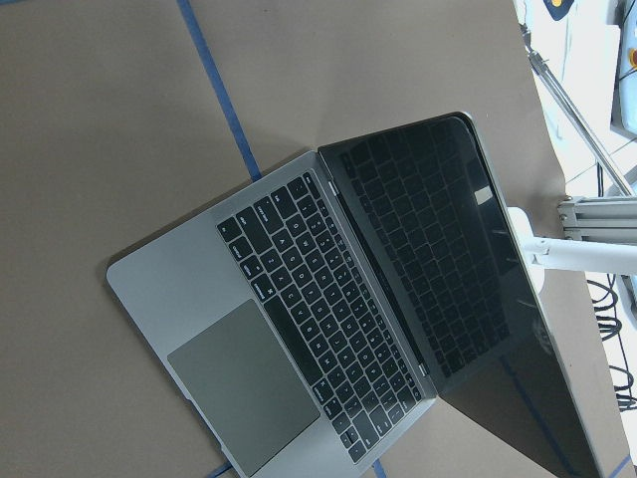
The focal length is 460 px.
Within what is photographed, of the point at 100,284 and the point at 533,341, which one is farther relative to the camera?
the point at 100,284

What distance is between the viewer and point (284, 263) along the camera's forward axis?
423 mm

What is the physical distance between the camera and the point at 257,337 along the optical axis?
1.350 ft

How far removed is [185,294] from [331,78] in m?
0.24

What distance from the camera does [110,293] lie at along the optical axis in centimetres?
35.7

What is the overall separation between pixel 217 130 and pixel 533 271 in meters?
0.41

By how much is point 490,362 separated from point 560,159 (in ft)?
1.84

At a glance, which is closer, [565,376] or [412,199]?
[565,376]

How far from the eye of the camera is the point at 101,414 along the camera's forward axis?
355 mm

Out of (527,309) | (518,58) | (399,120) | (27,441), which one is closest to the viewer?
(527,309)

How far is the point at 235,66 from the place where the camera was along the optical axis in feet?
1.31

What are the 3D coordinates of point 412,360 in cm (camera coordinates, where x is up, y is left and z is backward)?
(-12.8, -10.0, -49.5)

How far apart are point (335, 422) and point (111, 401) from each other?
0.21 metres

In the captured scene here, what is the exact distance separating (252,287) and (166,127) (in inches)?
5.93

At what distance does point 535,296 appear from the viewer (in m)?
0.28

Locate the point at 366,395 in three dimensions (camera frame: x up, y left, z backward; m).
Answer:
(-0.156, -0.048, -0.469)

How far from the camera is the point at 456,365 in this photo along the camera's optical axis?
42.9 centimetres

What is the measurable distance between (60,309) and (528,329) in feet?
1.08

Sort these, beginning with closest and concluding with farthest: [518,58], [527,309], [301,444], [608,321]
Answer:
[527,309]
[301,444]
[518,58]
[608,321]

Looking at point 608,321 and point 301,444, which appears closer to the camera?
point 301,444

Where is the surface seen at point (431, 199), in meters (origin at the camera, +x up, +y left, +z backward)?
(0.029, -0.078, -0.320)

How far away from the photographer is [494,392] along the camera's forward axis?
0.39 meters

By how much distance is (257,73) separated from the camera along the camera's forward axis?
410 mm
